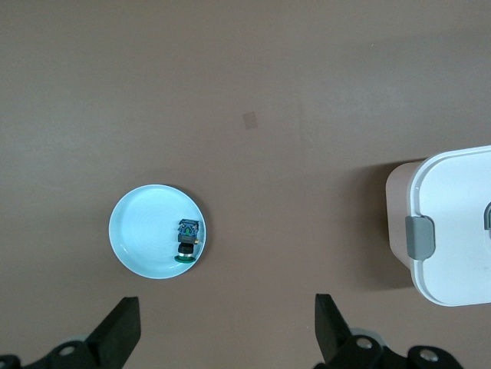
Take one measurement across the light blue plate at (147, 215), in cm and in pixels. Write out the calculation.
True size ≈ 18.3 cm
Opposite edges: (157, 184), (157, 278)
Apparent size = 278 − 184 = 94 px
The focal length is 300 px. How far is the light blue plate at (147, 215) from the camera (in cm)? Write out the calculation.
Distance from the camera = focal length × true size / apparent size = 300 × 18.3 / 94 = 58.4 cm
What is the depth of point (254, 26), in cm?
54.0
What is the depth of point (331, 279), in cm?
60.0
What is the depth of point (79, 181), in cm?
57.0
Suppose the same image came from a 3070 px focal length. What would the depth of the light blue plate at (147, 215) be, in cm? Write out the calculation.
Distance from the camera = focal length × true size / apparent size = 3070 × 18.3 / 94 = 597.7 cm
